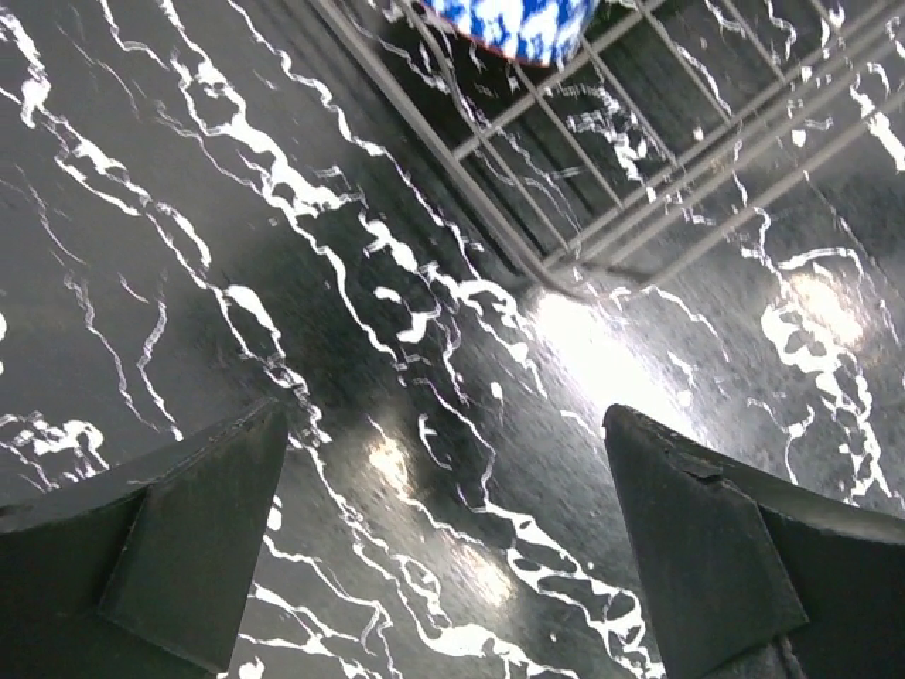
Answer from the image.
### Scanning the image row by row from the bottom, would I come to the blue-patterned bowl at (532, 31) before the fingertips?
No

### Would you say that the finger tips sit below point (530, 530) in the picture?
No

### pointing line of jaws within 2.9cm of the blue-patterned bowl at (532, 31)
No

